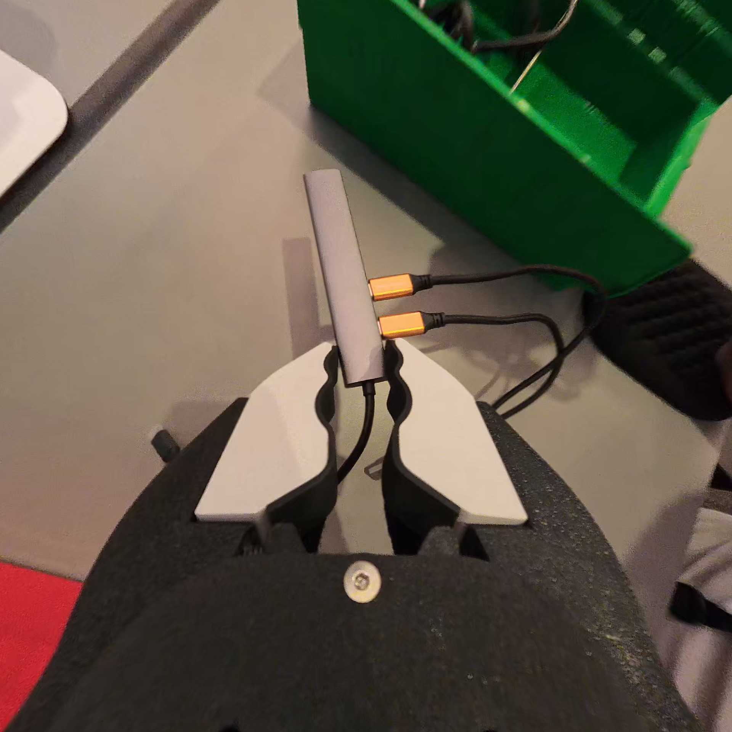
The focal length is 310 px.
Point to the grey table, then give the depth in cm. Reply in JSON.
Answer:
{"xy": [158, 277], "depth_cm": 21.4}

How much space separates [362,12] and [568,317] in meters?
0.257

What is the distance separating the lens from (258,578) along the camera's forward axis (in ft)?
0.162

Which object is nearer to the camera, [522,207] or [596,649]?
[596,649]

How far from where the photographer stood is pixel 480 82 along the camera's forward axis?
16.0cm

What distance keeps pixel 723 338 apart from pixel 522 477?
0.363m

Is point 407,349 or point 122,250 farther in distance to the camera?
point 122,250

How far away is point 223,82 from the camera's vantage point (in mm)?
238

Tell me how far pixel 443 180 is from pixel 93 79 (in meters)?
0.263

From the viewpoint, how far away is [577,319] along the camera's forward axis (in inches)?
10.82

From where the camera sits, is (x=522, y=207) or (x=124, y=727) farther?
(x=522, y=207)

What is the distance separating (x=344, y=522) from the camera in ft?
0.720

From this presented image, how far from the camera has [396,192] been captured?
255mm

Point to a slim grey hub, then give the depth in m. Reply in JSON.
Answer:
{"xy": [338, 269], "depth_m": 0.145}

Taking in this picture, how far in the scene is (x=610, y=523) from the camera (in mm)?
259

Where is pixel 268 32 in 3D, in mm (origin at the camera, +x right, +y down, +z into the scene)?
(-79, -270, 249)

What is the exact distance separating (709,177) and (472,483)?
1.575 ft

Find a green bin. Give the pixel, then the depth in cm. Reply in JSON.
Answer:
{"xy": [475, 138], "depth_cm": 19.0}

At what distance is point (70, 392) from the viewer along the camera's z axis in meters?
0.197

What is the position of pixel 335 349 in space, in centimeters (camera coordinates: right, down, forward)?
(-1.2, -0.6, 12.0)
